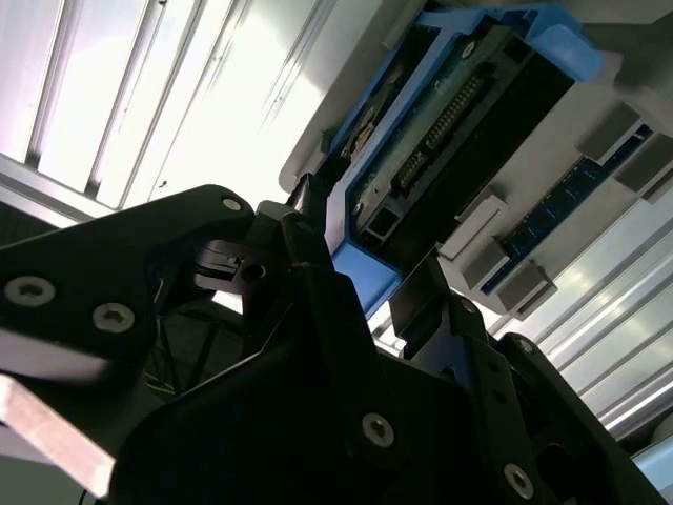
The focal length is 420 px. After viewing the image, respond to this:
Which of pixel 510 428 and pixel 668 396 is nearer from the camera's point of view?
pixel 510 428

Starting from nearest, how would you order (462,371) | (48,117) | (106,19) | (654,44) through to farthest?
1. (462,371)
2. (654,44)
3. (106,19)
4. (48,117)

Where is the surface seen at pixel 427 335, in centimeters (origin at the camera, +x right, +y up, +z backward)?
(2.8, -2.5, -12.4)

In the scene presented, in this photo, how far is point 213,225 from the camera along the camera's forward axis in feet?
0.312

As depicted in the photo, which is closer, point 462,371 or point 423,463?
point 423,463

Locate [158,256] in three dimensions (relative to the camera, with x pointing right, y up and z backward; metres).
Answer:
(-0.035, -0.001, -0.082)

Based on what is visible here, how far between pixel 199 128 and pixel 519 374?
235mm

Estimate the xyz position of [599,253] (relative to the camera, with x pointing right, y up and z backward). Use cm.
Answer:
(19.7, -0.2, -30.8)

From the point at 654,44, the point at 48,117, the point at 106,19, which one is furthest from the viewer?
the point at 48,117

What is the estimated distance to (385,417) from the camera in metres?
0.065

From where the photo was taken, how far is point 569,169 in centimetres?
26.7

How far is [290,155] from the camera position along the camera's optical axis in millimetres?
269

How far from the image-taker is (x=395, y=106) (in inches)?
5.76

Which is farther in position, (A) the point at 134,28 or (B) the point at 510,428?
(A) the point at 134,28

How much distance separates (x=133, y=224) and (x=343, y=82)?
19.3cm

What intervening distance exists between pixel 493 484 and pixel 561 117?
0.808 ft

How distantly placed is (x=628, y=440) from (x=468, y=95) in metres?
0.453

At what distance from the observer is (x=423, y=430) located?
74 mm

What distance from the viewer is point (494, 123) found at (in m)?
0.107

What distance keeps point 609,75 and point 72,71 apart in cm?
27.7

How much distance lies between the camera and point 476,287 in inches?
11.29

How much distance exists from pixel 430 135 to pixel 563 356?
0.325 metres

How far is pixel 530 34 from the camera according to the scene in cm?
9.3
